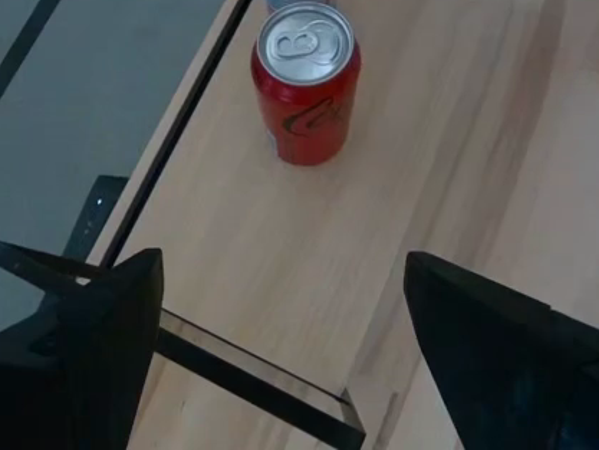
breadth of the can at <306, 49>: 0.06 m
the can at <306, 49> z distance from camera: 0.26 m
